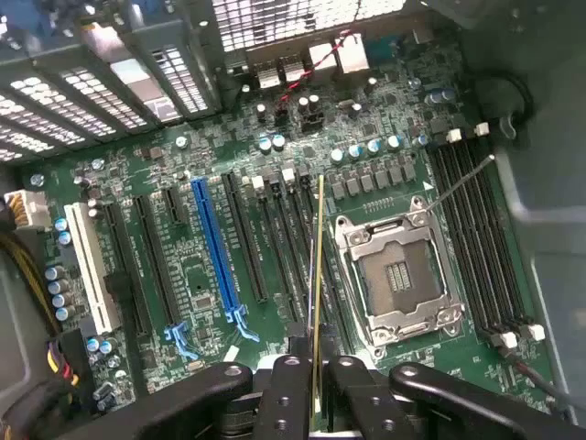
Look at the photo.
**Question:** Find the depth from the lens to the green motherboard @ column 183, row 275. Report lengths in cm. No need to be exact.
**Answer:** Around 23cm

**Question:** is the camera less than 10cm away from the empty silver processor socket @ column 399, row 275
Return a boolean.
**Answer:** False

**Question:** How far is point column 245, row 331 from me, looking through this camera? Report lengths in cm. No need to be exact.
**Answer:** Around 23cm

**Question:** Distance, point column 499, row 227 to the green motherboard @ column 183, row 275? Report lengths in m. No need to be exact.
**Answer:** Around 0.21m

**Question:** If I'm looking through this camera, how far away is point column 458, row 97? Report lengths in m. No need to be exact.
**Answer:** Around 0.24m

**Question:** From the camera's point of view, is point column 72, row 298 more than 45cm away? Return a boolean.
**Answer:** False

